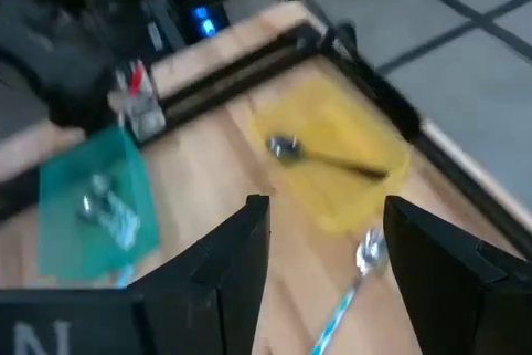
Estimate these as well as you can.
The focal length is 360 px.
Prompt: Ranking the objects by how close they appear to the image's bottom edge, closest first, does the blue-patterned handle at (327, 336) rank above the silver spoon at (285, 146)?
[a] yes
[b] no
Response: [a]

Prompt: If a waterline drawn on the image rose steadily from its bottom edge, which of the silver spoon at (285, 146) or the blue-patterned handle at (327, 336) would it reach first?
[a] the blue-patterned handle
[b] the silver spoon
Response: [a]

